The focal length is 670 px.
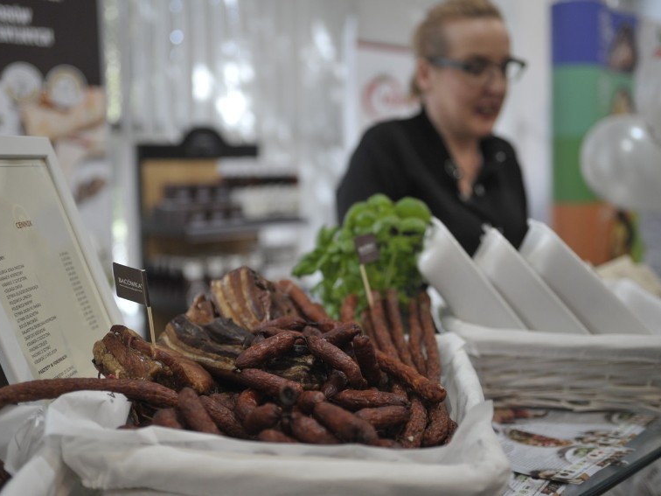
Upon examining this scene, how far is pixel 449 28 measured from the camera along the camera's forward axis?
2710 millimetres

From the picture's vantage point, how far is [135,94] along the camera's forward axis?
5287 millimetres

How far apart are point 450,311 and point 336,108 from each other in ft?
17.5

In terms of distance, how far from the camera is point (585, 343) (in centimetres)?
145

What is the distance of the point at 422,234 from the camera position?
178 cm

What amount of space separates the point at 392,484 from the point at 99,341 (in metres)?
0.55

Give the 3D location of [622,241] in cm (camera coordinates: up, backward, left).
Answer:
(6, -645, -279)

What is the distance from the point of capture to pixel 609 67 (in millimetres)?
6307

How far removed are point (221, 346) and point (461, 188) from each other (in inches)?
72.0

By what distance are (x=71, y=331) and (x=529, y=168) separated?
243 inches

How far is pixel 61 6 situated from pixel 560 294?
333cm

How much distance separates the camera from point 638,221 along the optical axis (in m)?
6.80

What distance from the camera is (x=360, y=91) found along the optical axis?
6.18 meters

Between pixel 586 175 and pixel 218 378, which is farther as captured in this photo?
pixel 586 175

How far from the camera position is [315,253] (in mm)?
1881

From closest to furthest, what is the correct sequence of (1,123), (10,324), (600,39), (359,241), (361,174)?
1. (10,324)
2. (359,241)
3. (361,174)
4. (1,123)
5. (600,39)

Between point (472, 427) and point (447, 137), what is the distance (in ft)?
6.77

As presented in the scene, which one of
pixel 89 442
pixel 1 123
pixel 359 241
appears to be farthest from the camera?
pixel 1 123

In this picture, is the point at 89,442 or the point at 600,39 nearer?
the point at 89,442

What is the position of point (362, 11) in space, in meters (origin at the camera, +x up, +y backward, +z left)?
(2.46, -7.00, -0.33)

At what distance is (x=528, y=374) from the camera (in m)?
1.52

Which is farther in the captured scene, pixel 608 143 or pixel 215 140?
pixel 215 140

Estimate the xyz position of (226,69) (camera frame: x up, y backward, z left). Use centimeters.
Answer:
(157, -588, 92)
